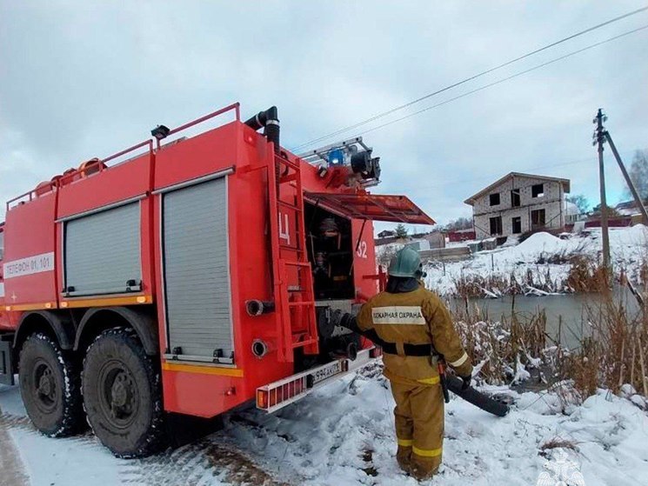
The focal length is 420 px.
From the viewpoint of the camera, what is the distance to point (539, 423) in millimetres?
3676

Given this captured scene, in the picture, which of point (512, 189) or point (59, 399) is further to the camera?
point (512, 189)

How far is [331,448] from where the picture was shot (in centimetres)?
373

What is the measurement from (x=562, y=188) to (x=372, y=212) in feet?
131

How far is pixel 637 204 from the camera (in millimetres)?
8977

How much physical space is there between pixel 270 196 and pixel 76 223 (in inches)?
99.2

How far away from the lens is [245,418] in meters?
4.68

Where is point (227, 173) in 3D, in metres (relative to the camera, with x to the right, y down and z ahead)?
(-0.73, -0.53, 3.17)

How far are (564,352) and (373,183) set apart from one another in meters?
3.10

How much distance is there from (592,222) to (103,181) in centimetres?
4726

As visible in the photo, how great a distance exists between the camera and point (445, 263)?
2498 cm

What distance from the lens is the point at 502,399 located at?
433 centimetres

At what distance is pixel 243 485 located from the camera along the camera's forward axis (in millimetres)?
3245

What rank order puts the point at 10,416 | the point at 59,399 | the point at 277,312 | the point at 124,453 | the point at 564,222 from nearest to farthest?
the point at 277,312 < the point at 124,453 < the point at 59,399 < the point at 10,416 < the point at 564,222

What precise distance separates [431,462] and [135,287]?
9.22 feet

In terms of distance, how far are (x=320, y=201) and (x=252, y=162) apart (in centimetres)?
108

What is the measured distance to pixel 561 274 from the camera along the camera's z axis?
14.8 metres

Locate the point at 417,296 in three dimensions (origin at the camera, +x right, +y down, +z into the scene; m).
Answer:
(0.71, 0.41, 3.18)

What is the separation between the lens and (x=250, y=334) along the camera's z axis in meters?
3.10

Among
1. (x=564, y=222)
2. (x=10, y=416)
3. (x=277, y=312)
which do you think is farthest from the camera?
(x=564, y=222)

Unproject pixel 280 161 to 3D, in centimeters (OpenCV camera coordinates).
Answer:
(-35, -67, 340)

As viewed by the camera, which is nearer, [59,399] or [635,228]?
[59,399]

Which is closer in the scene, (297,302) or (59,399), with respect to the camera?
(297,302)
